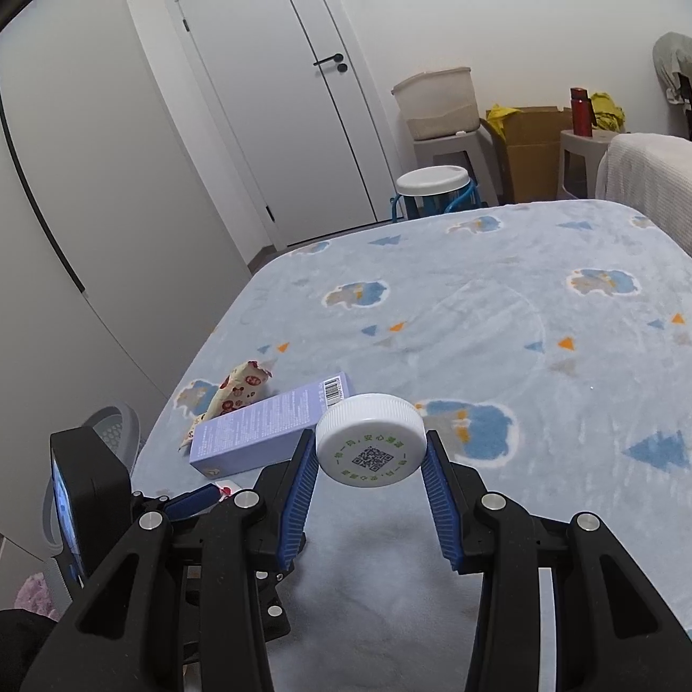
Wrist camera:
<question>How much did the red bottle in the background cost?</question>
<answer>Can't tell from the photo.</answer>
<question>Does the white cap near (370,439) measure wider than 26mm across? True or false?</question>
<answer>True.</answer>
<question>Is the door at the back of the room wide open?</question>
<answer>No, the door is closed.</answer>
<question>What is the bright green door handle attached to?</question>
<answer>The handle is black, and it's on a white door.</answer>
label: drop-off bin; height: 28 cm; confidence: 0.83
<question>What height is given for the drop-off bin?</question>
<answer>The height given for the drop-off bin is 28 cm.</answer>
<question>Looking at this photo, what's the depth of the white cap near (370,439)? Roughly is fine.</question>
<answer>It's 103mm away.</answer>
